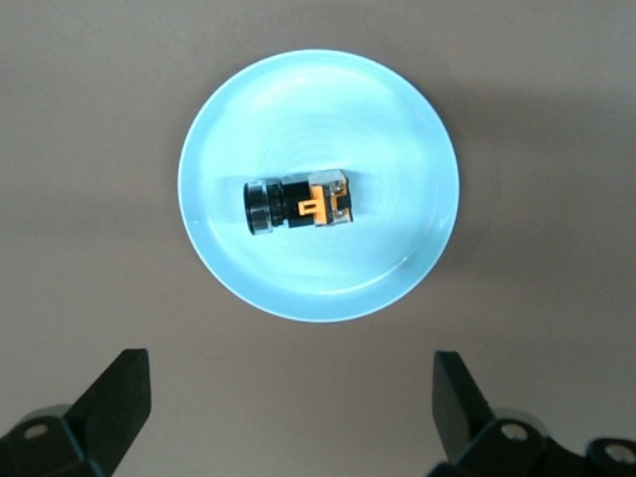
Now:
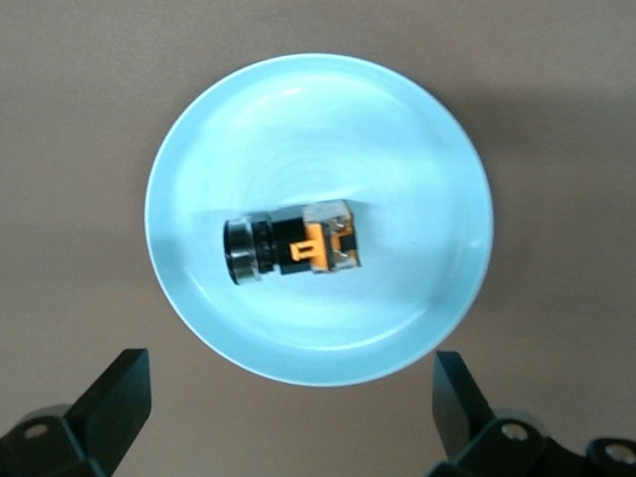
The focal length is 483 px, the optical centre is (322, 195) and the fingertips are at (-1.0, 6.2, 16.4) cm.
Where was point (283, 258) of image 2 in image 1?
[291, 213]
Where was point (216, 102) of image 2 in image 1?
[239, 87]
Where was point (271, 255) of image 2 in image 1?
[282, 210]
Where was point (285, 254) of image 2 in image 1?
[293, 209]
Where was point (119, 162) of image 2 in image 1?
[156, 134]
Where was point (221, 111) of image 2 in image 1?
[242, 94]
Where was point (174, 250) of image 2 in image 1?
[201, 207]
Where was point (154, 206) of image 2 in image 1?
[186, 171]
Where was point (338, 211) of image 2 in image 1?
[336, 177]
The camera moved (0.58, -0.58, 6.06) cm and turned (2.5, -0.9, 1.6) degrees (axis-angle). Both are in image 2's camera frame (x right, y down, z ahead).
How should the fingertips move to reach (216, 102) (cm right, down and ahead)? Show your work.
Match in image 1: (239, 87)
Lens distortion: small
Corrected for the turn = (239, 87) rotated by (-2.5, 0.9, -1.6) degrees = (245, 111)
Parallax in x = 245 - 216 = 29 px
Pixels from centre = 245 - 322 = -77 px
Depth = (focal length * move right - pixels from centre * move ahead) / parallax = (483 * 0.58 - (-77) * 6.06) / 29 = (280.14 - (-466.62)) / 29 = 746.76 / 29 = 25.8 cm
Right of the camera = (x - centre x) * depth / focal length = (216 - 322) * 25.8 / 483 = -5.7 cm
Down from the camera = (y - centre y) * depth / focal length = (102 - 195) * 25.8 / 483 = -5.0 cm
Offset = (right, down, depth) - fingertips = (-5.7, -5.0, 25.8) - (-1.0, 6.2, 16.4) = (-4.7, -11.2, 9.4) cm
Would the fingertips close on that exact spot? no
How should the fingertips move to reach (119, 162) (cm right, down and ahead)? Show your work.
Match in image 1: (156, 134)
Lens distortion: small
Corrected for the turn = (156, 134) rotated by (-2.5, 0.9, -1.6) degrees = (164, 160)
Parallax in x = 164 - 119 = 45 px
Pixels from centre = 164 - 322 = -158 px
Depth = (focal length * move right - pixels from centre * move ahead) / parallax = (483 * 0.58 - (-158) * 6.06) / 45 = (280.14 - (-957.48)) / 45 = 1237.62 / 45 = 27.5 cm
Right of the camera = (x - centre x) * depth / focal length = (119 - 322) * 27.5 / 483 = -11.6 cm
Down from the camera = (y - centre y) * depth / focal length = (162 - 195) * 27.5 / 483 = -1.9 cm
Offset = (right, down, depth) - fingertips = (-11.6, -1.9, 27.5) - (-1.0, 6.2, 16.4) = (-10.6, -8.1, 11.1) cm
Would the fingertips close on that exact spot? no
